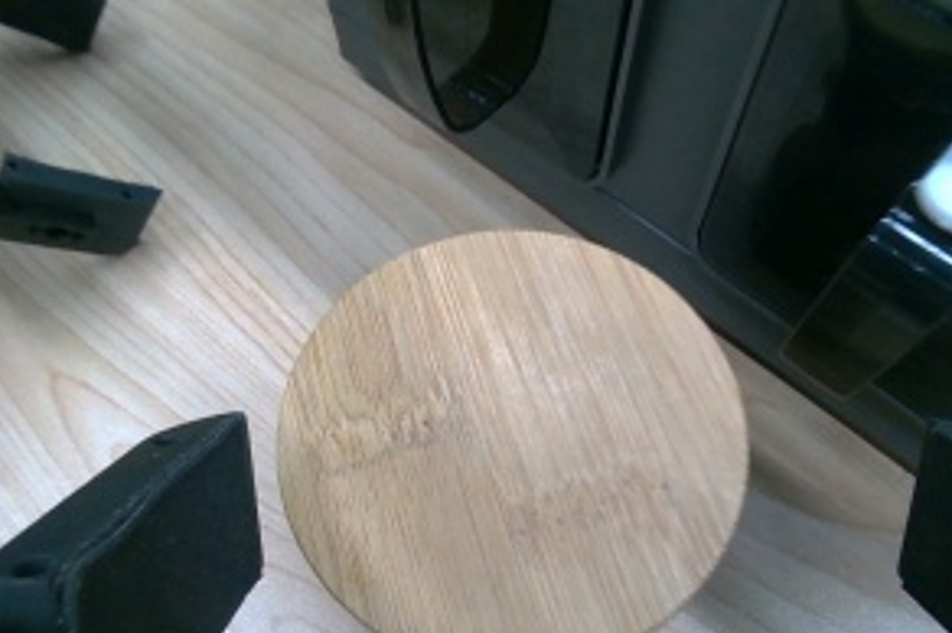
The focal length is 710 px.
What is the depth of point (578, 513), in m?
0.110
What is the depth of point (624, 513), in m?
0.110
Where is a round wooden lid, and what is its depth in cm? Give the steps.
Location: (513, 416)
Edge pixels: (282, 451), (744, 451)
Size in the image = 744 - 282 = 462 px
Physical size: about 7.5 cm
Depth = focal length * physical size / size in the image = 710 * 7.5 / 462 = 11.5 cm
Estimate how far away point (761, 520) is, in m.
0.201
